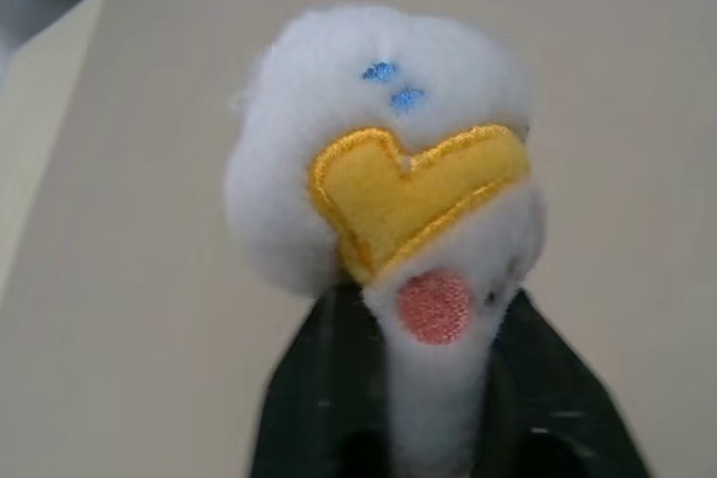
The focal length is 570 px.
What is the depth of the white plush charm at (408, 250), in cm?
7.4
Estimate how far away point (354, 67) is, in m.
0.075
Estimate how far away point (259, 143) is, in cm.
7.5
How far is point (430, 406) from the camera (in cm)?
6.8
